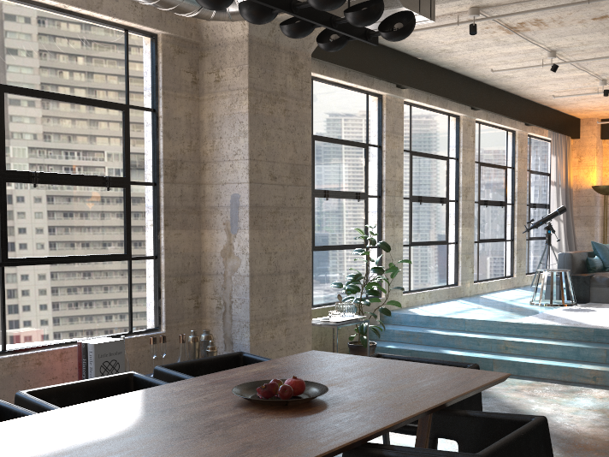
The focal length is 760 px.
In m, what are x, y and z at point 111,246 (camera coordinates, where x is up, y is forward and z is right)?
(-0.15, 6.15, -1.56)

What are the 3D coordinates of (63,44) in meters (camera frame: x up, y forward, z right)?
(1.38, 5.81, -1.81)

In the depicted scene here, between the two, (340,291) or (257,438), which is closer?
(257,438)

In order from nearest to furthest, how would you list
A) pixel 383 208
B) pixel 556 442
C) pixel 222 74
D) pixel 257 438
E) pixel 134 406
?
1. pixel 257 438
2. pixel 134 406
3. pixel 556 442
4. pixel 222 74
5. pixel 383 208

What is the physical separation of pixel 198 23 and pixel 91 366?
316 cm

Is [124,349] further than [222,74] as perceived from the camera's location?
No

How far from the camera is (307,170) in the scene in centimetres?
721

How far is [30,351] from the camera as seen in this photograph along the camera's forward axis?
18.1ft

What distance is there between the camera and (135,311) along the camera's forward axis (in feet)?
20.8

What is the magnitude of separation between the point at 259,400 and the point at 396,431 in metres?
1.33

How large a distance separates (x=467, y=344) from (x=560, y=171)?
7181 mm

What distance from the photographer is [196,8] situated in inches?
235

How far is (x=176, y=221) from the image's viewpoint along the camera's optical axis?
6634mm

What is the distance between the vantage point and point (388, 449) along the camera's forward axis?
9.22 feet

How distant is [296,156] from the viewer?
23.2ft

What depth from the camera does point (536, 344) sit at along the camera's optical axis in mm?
7871

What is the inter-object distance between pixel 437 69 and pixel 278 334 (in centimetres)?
493

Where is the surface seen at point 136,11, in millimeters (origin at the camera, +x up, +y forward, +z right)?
(1737, 6208, -1348)

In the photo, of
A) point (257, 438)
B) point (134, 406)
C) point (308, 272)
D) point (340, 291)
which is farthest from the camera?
point (340, 291)

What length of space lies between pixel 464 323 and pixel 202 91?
13.3 ft

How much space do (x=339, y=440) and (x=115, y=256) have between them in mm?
3854

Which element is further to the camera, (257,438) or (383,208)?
(383,208)

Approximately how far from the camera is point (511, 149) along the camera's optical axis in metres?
13.0
